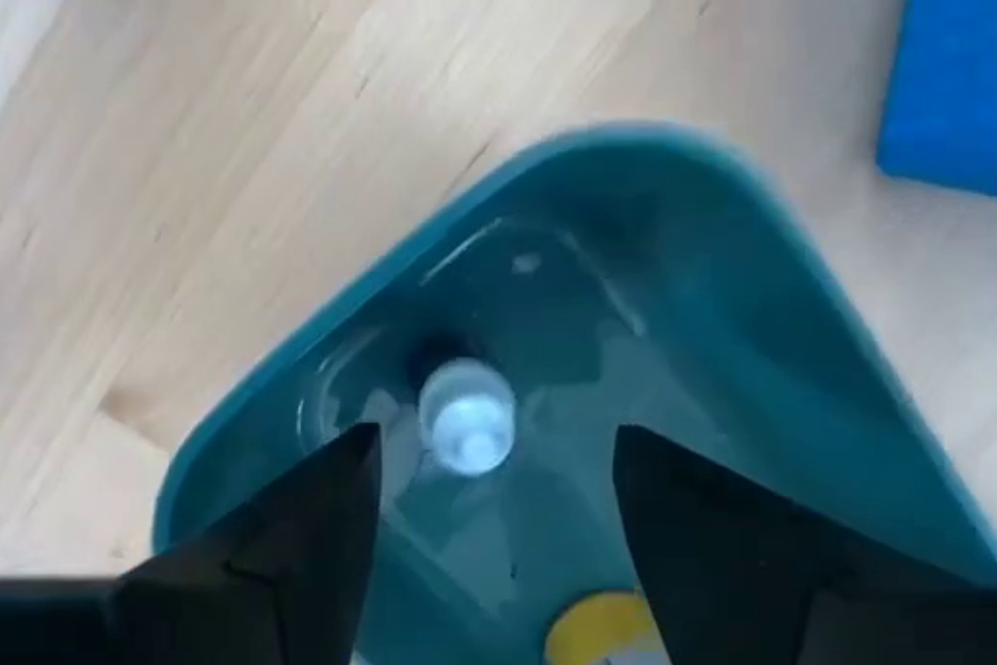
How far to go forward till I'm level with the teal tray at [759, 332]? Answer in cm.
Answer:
1.2 cm in the pointing direction.
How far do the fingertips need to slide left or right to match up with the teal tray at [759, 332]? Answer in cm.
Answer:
From here, 4.6 cm to the right.
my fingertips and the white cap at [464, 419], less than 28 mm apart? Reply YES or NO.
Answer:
YES
